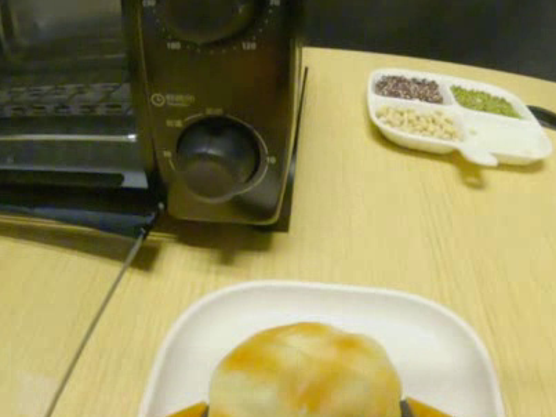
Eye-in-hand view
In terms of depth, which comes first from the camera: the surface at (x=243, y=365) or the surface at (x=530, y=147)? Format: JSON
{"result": "surface at (x=243, y=365)"}

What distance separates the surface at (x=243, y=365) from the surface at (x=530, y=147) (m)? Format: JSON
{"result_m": 0.325}

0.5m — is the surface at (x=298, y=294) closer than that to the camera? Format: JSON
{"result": true}

